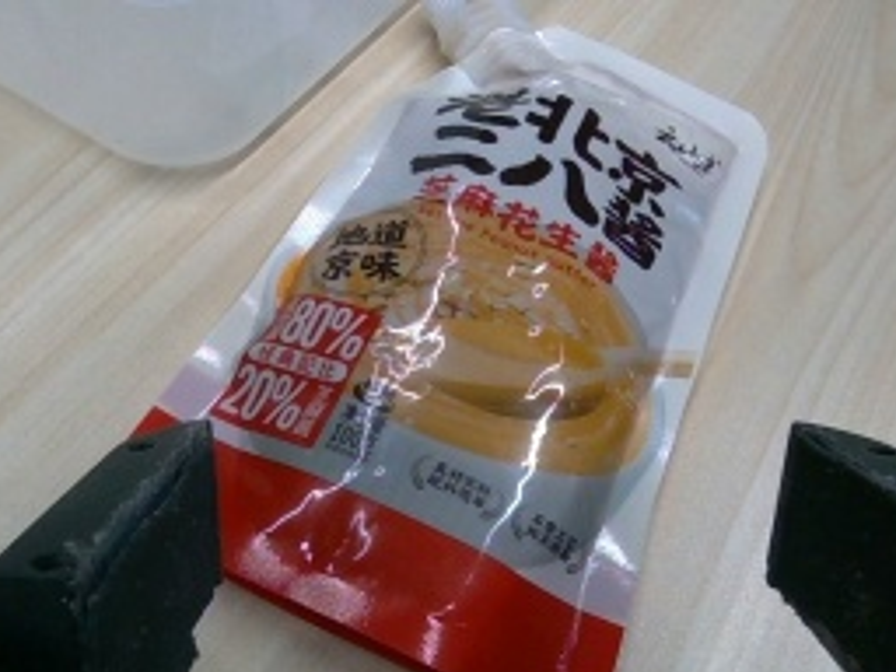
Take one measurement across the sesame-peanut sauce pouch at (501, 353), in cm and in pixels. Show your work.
Real span ~ 8.9 cm
Endpoints: (273, 255), (672, 426)
Apparent span = sqrt((672 - 273)**2 + (426 - 255)**2) = 434 px
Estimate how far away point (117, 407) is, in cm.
14.7
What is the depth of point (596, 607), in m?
0.13
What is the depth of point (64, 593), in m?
0.06
